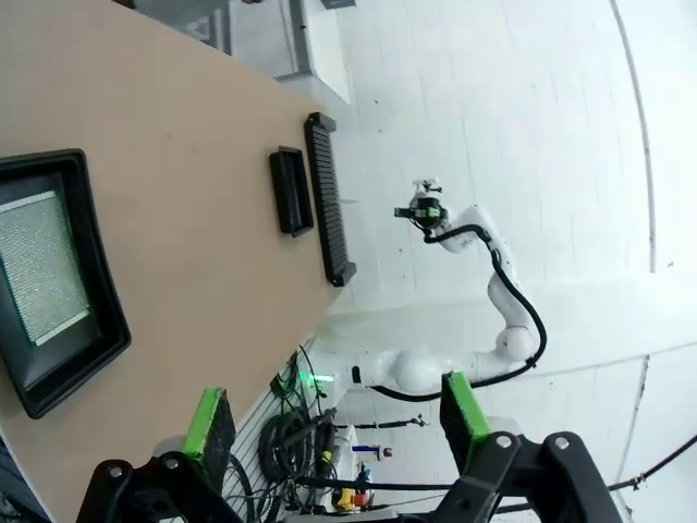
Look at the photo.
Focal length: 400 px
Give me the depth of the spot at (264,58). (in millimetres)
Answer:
2284 mm
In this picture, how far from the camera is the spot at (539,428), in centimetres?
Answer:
232.7 cm
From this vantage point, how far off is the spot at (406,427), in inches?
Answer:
98.6 in
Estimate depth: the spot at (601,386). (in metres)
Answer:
2.187 m
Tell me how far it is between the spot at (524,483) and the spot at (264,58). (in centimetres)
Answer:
267.3 cm
